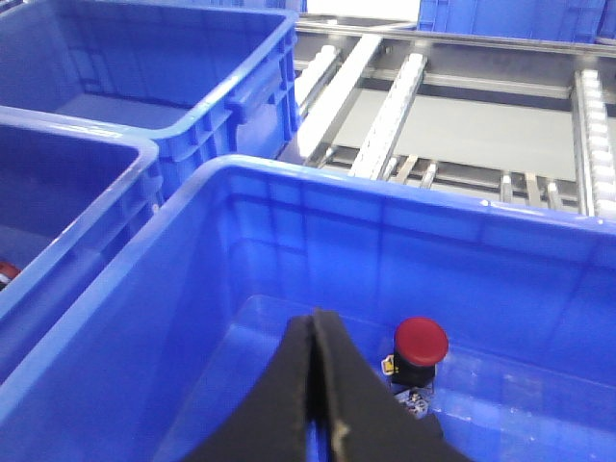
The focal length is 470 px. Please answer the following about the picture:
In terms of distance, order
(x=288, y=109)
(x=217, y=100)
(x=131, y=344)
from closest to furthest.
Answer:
(x=131, y=344) < (x=217, y=100) < (x=288, y=109)

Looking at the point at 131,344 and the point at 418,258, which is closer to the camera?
the point at 131,344

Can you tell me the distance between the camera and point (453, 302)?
1.260ft

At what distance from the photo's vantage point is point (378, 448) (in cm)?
6.3

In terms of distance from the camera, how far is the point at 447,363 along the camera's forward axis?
0.410 m

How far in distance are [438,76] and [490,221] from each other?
0.716m

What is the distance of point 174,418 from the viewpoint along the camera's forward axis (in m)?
0.383

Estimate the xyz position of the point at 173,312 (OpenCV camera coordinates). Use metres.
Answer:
(-0.097, 0.068, 0.352)

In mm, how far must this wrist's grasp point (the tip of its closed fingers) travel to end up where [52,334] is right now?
212

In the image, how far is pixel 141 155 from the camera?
1.276 feet

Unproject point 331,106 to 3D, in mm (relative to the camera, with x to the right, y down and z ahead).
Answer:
(42, -182, 758)

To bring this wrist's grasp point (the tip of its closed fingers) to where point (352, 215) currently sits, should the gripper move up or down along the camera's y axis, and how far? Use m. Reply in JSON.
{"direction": "up", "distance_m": 0.036}

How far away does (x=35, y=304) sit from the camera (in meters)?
0.302

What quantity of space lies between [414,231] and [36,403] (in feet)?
0.844

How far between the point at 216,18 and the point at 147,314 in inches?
18.69

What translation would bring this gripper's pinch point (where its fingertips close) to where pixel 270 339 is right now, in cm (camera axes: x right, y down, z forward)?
(-3.4, 7.8, 32.1)

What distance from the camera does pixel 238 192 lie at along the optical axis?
390 mm

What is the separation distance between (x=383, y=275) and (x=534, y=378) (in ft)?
0.495

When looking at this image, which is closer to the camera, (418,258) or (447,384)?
(418,258)

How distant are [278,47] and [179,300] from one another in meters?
0.355

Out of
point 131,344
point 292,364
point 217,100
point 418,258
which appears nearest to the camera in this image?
point 292,364

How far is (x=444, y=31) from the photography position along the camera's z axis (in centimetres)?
127.0

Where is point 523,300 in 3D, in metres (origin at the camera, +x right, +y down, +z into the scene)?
(0.163, 0.060, 0.357)

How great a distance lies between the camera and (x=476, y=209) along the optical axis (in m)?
0.321

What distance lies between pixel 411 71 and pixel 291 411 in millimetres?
907

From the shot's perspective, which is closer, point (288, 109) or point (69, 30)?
point (288, 109)

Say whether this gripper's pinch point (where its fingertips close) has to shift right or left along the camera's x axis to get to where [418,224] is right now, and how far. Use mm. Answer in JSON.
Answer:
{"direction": "right", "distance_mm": 79}
